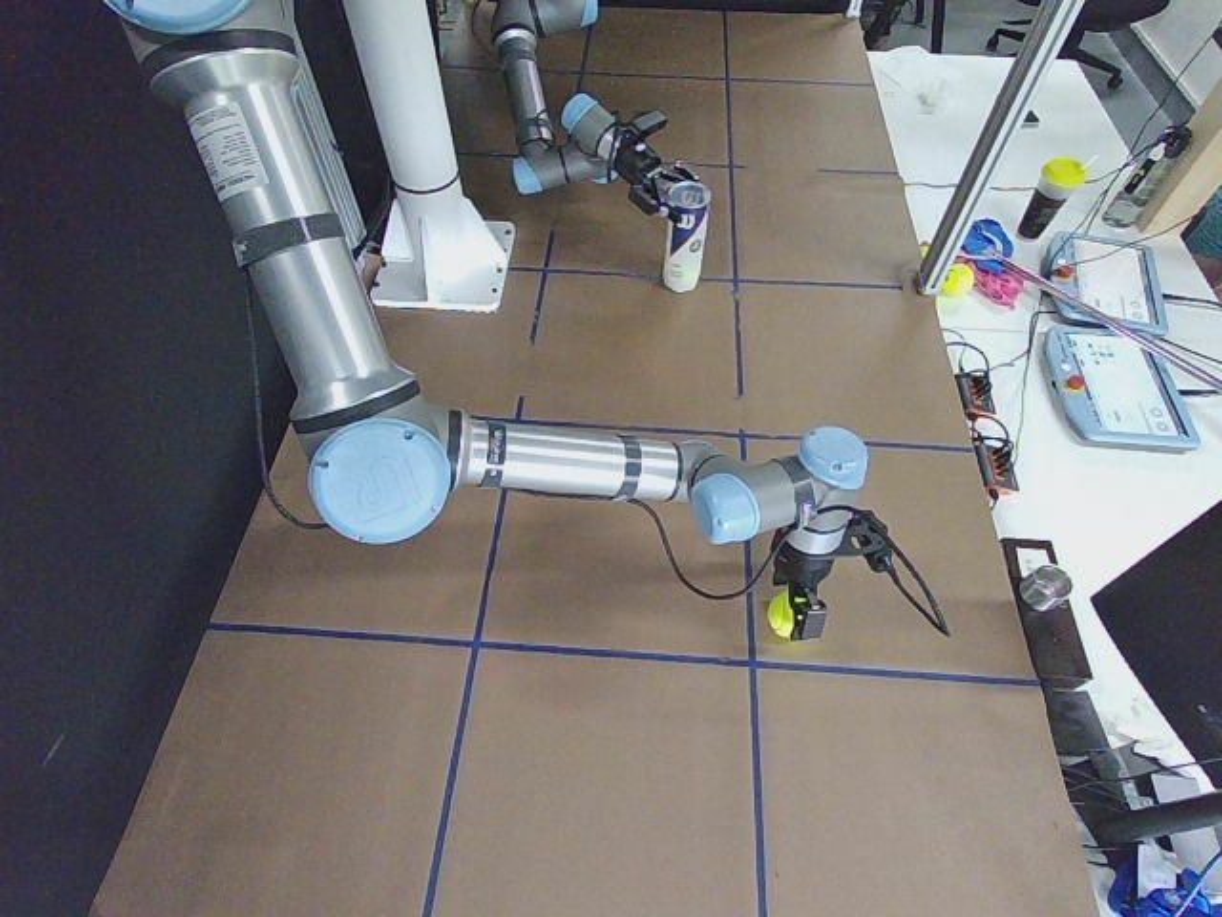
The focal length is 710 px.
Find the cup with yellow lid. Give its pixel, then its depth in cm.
(1058, 176), 156.4 cm
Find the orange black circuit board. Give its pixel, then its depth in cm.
(974, 386), 138.0 cm
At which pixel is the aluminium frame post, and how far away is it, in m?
(1045, 31), 1.021 m
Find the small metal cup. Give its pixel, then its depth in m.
(1047, 587), 1.084 m
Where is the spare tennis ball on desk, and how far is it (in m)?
(957, 279), 1.544 m
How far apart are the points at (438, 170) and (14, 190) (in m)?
0.646
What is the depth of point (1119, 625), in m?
0.975
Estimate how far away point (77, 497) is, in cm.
87.1
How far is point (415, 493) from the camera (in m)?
0.624
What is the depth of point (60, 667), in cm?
87.7
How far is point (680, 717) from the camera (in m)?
0.963
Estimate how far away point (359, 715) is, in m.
0.966
